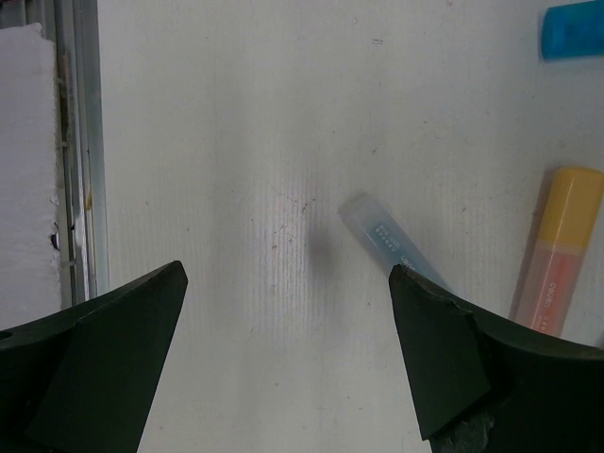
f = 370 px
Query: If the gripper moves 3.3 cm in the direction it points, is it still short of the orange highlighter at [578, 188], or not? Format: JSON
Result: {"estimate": true}
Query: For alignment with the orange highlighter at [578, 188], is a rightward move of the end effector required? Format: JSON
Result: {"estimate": true}
